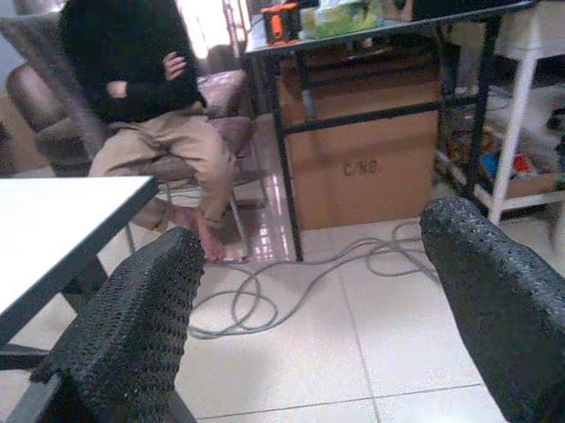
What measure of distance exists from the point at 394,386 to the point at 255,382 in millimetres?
329

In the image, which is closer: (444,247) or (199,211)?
(444,247)

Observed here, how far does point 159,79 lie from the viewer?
106.2 centimetres

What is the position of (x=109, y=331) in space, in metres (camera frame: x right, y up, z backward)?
(-0.029, -0.020, -0.059)

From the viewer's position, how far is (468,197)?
113.2 centimetres

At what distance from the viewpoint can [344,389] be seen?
2.747ft

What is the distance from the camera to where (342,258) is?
3.886 ft

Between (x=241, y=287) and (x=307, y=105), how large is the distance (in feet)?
1.939

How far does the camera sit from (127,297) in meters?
0.065

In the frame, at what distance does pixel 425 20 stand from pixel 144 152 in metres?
0.825

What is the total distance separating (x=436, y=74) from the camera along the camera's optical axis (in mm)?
1028

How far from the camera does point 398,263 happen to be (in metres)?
1.136

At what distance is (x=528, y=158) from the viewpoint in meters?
1.182

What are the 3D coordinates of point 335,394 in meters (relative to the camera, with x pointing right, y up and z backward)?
(0.118, -0.427, -0.829)

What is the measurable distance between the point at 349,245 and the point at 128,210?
3.120 ft

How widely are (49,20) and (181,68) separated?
417 millimetres

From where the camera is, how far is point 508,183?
1.147 metres

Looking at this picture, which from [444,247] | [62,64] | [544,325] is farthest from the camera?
[62,64]

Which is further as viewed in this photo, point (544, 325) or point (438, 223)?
point (438, 223)

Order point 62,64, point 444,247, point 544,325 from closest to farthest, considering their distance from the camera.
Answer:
point 544,325 → point 444,247 → point 62,64

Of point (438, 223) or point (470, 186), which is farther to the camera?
point (470, 186)

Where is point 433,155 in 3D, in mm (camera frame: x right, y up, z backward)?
(490, 182, -1185)

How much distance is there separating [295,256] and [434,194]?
0.611 m
